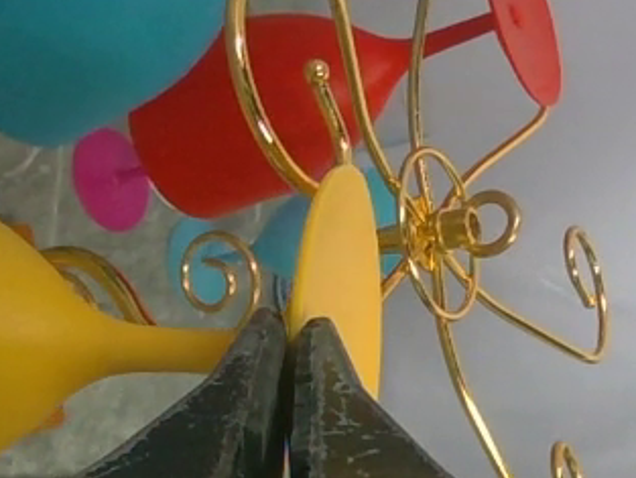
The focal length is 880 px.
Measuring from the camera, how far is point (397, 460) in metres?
0.084

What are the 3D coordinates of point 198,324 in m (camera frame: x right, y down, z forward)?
(-0.092, 0.065, 0.677)

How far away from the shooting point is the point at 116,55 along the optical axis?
0.290 metres

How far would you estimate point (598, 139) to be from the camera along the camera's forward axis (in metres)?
0.830

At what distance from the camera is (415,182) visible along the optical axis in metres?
0.287

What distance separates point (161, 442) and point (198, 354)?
0.085m

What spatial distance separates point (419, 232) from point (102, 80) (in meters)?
0.119

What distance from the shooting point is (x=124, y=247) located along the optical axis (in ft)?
2.036

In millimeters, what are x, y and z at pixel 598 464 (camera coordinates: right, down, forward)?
(271, 217, 844)

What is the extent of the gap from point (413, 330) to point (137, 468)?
86.8 centimetres

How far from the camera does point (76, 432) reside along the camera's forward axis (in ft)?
1.813

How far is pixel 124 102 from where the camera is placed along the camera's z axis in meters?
0.311

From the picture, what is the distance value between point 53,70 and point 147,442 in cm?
23.1

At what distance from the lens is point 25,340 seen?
0.179 m

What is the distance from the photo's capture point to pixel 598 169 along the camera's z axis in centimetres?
83.2

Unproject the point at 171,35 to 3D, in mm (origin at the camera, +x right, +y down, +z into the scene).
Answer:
(-49, -68, 291)

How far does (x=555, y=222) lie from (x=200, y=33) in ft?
2.044

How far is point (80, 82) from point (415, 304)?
0.675m
